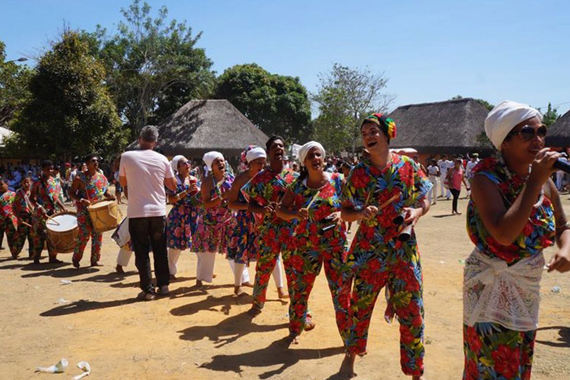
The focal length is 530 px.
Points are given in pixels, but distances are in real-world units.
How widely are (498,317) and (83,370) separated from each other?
362 cm

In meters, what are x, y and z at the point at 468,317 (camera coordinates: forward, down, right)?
(2.93, 0.70, 1.00)

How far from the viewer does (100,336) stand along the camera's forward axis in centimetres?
568

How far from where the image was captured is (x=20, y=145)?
928 inches

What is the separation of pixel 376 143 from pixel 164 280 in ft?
14.3

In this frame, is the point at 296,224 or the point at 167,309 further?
the point at 167,309

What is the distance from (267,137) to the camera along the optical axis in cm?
4049

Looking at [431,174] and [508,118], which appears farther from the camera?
[431,174]

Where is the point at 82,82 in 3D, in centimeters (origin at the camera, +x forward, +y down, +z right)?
(2293, -475, -899)

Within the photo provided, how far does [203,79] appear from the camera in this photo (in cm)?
3531

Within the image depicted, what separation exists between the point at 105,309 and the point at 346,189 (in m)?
4.06

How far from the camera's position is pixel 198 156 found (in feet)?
104

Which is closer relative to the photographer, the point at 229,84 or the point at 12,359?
the point at 12,359

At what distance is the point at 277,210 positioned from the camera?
206 inches

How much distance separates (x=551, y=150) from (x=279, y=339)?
378 cm

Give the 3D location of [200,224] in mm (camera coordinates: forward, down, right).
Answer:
(7717, 512, -1243)

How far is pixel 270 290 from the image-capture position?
763cm

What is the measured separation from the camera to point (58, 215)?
374 inches

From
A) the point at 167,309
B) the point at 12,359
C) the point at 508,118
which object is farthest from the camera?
the point at 167,309

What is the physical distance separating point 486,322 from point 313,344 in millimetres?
2807

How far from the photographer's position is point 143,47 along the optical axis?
3067 cm

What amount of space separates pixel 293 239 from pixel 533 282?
2648mm

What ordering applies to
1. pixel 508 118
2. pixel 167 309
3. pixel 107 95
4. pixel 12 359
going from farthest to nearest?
pixel 107 95 > pixel 167 309 > pixel 12 359 > pixel 508 118
